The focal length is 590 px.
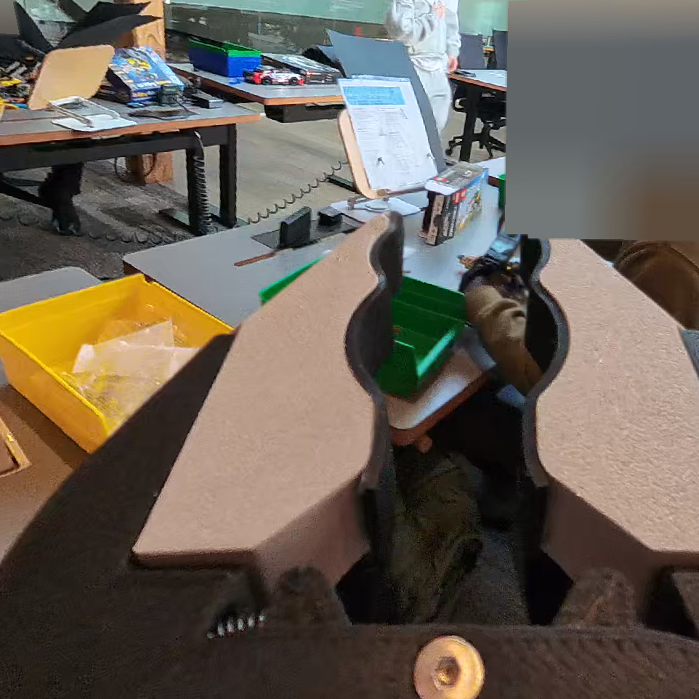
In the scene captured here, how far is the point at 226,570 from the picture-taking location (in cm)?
7.0

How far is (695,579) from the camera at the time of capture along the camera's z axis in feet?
0.194

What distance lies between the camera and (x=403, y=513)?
0.980 m

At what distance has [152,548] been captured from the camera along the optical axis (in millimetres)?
73

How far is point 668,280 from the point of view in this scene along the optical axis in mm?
741

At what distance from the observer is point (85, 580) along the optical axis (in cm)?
7.2

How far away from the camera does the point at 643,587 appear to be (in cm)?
6.2

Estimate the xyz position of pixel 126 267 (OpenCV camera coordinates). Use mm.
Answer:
(-429, -184, 1286)

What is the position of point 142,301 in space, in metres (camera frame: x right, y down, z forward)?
(-0.309, -0.090, 1.004)

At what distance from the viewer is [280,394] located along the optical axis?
0.289 ft

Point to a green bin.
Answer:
(421,331)
